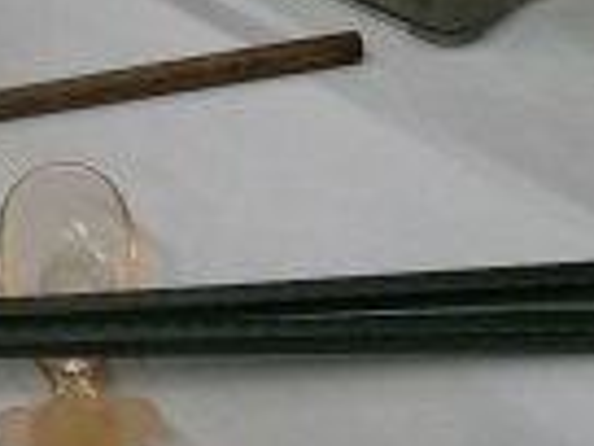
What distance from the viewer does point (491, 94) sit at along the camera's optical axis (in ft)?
0.74

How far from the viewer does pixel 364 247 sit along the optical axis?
0.19 m

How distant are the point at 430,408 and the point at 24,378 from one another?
7.1 cm

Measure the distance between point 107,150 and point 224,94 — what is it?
32mm

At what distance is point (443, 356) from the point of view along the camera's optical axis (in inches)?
6.80

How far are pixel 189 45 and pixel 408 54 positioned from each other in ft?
0.17

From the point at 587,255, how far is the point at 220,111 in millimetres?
84

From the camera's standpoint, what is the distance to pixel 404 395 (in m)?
0.17

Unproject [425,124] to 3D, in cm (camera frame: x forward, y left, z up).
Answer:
(21.9, -2.7, 2.1)

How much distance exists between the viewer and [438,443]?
0.16 meters

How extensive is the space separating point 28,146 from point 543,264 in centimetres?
11.1

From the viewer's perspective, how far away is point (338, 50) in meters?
0.23

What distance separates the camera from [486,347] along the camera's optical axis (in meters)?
0.17

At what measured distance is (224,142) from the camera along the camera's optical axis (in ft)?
0.70

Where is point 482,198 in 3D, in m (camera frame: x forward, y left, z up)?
(0.203, -0.036, 0.004)

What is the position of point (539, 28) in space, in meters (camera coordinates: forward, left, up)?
(0.246, -0.056, 0.046)

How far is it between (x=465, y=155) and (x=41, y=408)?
10.7 cm

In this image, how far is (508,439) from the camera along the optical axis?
161 millimetres
